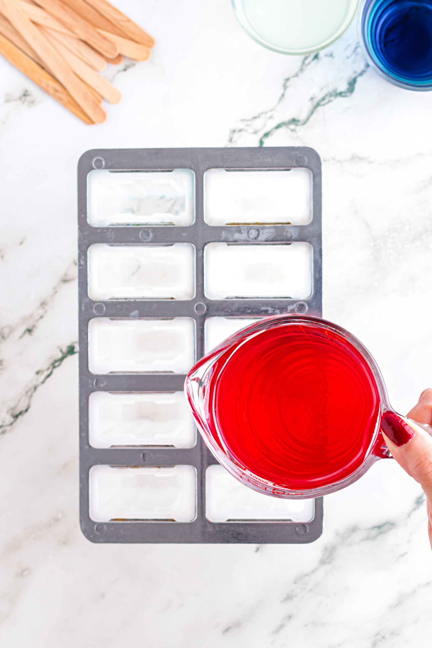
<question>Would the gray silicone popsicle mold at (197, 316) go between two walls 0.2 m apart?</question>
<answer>Yes.</answer>
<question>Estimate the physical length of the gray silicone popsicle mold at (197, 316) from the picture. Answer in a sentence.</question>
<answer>I'd guess 0.232 m.</answer>
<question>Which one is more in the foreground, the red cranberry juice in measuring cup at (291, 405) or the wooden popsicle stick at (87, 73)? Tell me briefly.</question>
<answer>The red cranberry juice in measuring cup, it seems.</answer>
